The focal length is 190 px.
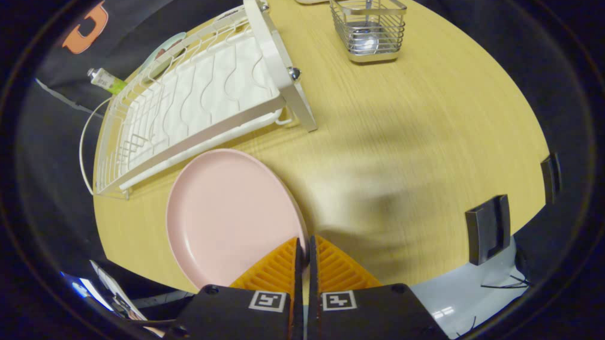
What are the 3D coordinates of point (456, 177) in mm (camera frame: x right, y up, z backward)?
(144, -10, -138)

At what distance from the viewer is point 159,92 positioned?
30.5 centimetres

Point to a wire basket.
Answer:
[369, 27]

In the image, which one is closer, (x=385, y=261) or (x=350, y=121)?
(x=385, y=261)

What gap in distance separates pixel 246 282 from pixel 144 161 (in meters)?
0.185

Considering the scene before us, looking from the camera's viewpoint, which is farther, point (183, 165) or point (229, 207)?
point (183, 165)

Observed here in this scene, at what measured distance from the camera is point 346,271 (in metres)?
0.092

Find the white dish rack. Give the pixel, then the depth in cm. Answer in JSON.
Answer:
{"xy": [194, 99], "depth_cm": 25.8}

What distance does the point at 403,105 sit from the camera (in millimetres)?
174

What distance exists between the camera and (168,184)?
22.3cm

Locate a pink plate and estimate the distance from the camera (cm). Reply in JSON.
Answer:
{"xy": [227, 216], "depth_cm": 17.9}

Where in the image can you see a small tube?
[105,81]

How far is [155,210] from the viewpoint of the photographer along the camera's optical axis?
0.716ft

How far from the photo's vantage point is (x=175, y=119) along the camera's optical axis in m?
0.256

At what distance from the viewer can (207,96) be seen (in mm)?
249

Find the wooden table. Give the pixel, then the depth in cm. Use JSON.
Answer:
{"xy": [428, 141], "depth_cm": 15.7}

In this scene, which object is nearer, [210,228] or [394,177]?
[394,177]

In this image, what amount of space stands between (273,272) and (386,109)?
19.2 cm

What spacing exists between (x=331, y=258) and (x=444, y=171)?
0.439 ft

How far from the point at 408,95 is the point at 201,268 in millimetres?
323

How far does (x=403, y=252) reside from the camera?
0.132 m

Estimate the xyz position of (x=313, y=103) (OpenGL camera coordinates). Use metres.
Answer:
(0.011, 0.083, -0.199)
